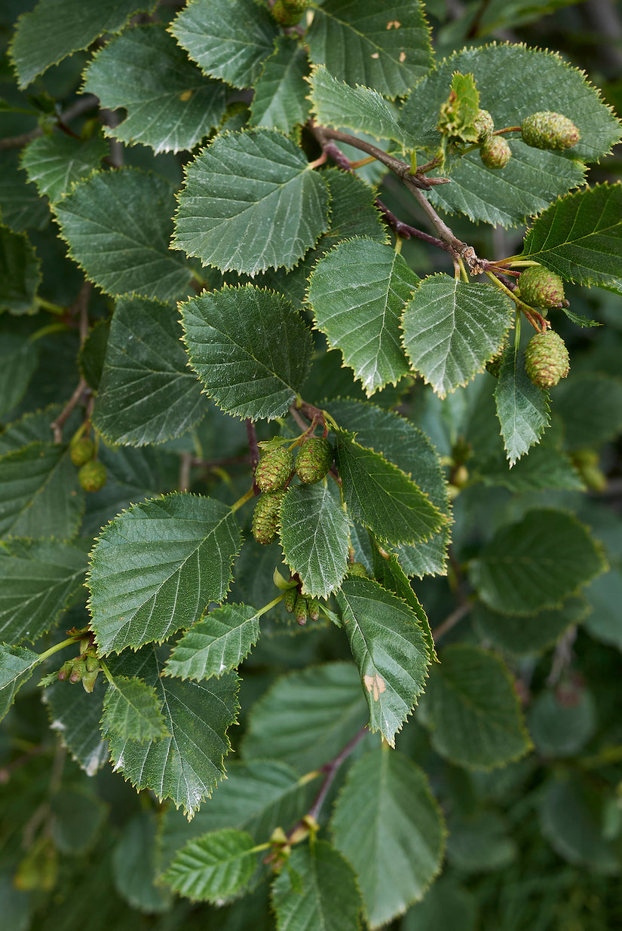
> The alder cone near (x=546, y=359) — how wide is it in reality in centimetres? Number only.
1
